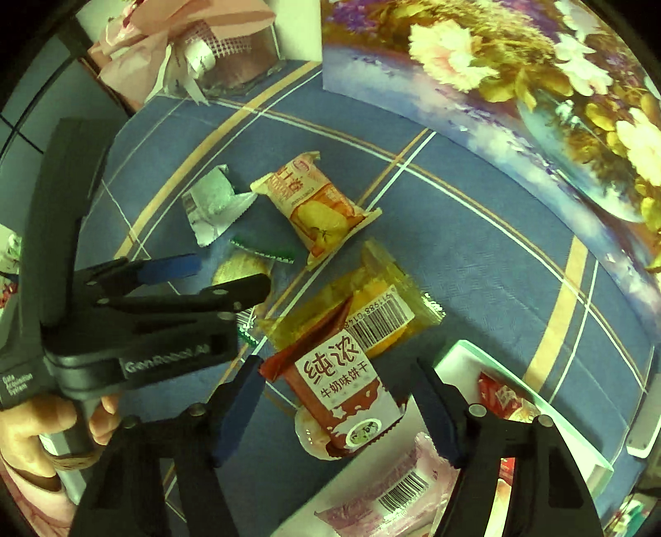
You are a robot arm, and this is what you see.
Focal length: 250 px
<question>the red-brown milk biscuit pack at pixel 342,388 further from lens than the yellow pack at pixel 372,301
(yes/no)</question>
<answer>No</answer>
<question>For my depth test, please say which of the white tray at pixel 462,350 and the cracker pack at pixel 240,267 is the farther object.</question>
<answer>The cracker pack</answer>
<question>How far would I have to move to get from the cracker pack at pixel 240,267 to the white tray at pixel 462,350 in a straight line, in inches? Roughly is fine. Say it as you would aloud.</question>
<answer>Seven inches</answer>
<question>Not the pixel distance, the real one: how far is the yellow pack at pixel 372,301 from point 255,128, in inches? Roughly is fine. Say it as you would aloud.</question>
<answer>Ten inches</answer>
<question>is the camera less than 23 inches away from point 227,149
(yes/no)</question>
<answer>Yes</answer>
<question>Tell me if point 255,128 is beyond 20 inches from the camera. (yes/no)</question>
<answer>No</answer>
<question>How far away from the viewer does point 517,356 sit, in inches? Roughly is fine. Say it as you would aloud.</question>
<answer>Six inches</answer>
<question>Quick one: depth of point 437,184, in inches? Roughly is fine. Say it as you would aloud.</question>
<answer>Eight inches</answer>
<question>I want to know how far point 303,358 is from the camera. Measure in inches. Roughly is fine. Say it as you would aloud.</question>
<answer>Five inches</answer>
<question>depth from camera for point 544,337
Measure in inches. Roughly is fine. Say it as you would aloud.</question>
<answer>Six inches</answer>
